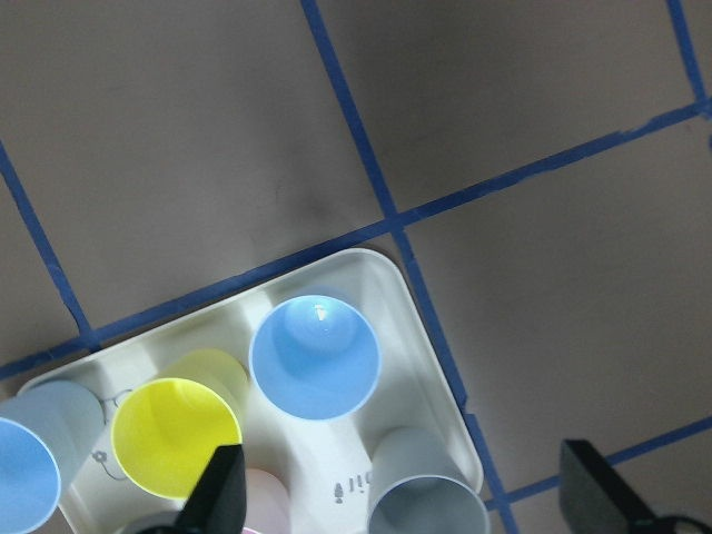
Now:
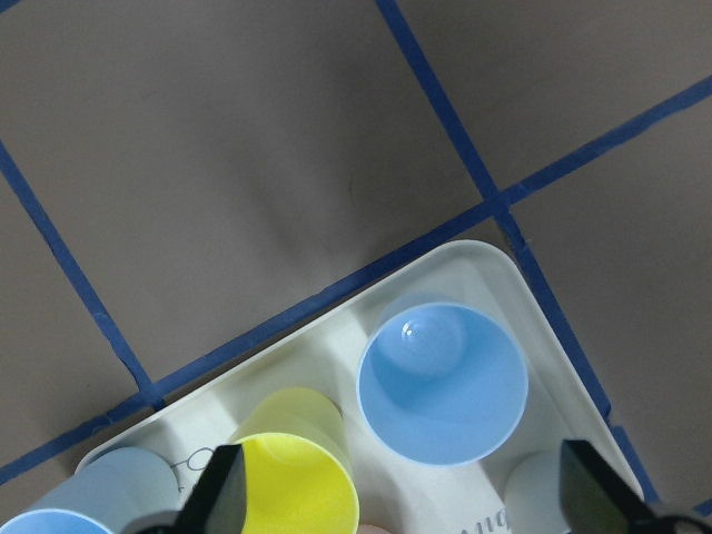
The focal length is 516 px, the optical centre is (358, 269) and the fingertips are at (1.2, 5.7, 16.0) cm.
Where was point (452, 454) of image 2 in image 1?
[319, 413]
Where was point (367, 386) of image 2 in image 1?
[262, 353]
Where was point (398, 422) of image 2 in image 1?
[285, 385]
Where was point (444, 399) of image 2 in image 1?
[328, 373]
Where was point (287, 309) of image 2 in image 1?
[213, 284]
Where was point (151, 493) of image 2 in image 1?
[81, 420]
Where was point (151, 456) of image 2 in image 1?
[84, 391]
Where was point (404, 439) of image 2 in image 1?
[285, 398]
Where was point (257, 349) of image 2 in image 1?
[182, 313]
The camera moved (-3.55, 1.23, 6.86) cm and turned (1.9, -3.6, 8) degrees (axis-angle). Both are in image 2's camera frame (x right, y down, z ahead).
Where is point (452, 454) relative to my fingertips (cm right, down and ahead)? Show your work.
Same point in image 1: (319, 413)
Lens distortion: small
Corrected for the turn = (319, 413) rotated by (-1.9, 3.6, -8) degrees = (373, 433)
Disparity in x = 373 − 452 = -79 px
Pixels from centre = 373 − 358 = 15 px
Depth = (focal length × move right − pixels from centre × move ahead) ÷ disparity = (516 × (-3.55) − 15 × 6.86) ÷ (-79) = (-1831.8 − 102.9) ÷ (-79) = -1934.7 ÷ (-79) = 24.5 cm
Right of the camera = (x − centre x) × depth ÷ focal length = (452 − 358) × 24.5 ÷ 516 = 4.5 cm
Down from the camera = (y − centre y) × depth ÷ focal length = (454 − 269) × 24.5 ÷ 516 = 8.8 cm
Offset = (right, down, depth) − fingertips = (4.5, 8.8, 24.5) − (1.2, 5.7, 16.0) = (3.3, 3.1, 8.5) cm
Would the fingertips close on that exact spot? no
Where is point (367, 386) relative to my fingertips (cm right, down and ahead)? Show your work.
Same point in image 1: (262, 353)
Lens distortion: small
Corrected for the turn = (262, 353) rotated by (-1.9, 3.6, -8) degrees = (308, 380)
Disparity in x = 308 − 367 = -59 px
Pixels from centre = 308 − 358 = -50 px
Depth = (focal length × move right − pixels from centre × move ahead) ÷ disparity = (516 × (-3.55) − (-50) × 6.86) ÷ (-59) = (-1831.8 − (-343)) ÷ (-59) = -1488.8 ÷ (-59) = 25.2 cm
Right of the camera = (x − centre x) × depth ÷ focal length = (367 − 358) × 25.2 ÷ 516 = 0.4 cm
Down from the camera = (y − centre y) × depth ÷ focal length = (386 − 269) × 25.2 ÷ 516 = 5.7 cm
Offset = (right, down, depth) − fingertips = (0.4, 5.7, 25.2) − (1.2, 5.7, 16.0) = (-0.8, 0.0, 9.2) cm
Would the fingertips close on that exact spot? no
